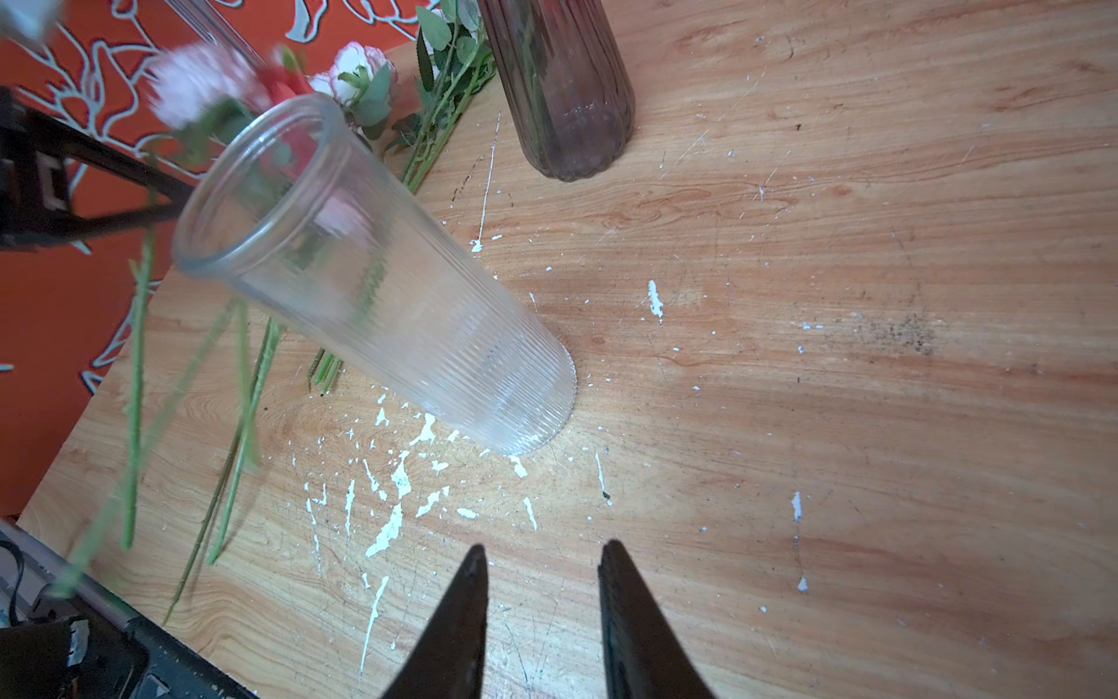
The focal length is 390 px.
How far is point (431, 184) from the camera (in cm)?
43.0
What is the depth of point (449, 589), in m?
0.077
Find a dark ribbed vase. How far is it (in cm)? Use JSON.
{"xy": [568, 91], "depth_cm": 28.8}
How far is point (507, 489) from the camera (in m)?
0.262
